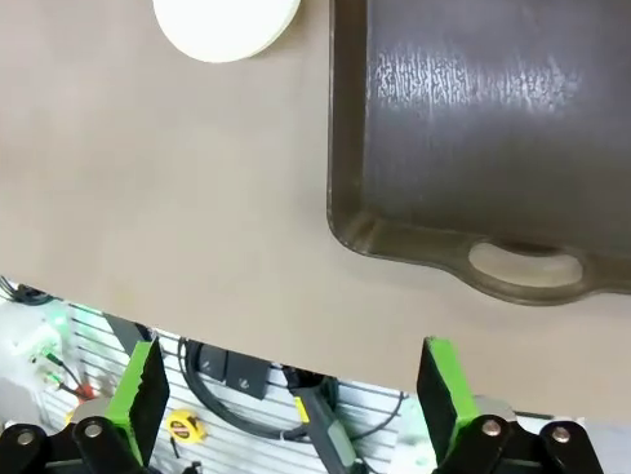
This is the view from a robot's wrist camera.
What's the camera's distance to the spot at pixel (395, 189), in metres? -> 0.331 m
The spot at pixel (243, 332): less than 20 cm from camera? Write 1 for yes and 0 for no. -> 0
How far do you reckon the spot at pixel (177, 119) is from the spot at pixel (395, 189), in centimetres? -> 19.0 cm
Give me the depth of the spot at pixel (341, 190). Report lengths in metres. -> 0.325 m
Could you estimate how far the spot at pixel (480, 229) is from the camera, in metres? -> 0.319 m
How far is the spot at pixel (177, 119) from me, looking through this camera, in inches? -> 14.7 in
